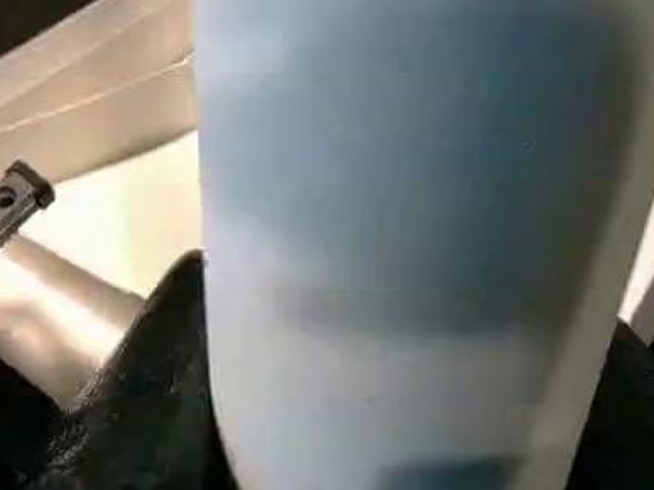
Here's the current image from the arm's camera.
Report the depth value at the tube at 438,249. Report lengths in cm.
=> 4.9cm
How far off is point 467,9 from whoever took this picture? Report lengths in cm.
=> 4.1cm
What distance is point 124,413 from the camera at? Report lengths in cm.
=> 6.4cm
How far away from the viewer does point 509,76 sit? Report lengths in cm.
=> 4.3cm
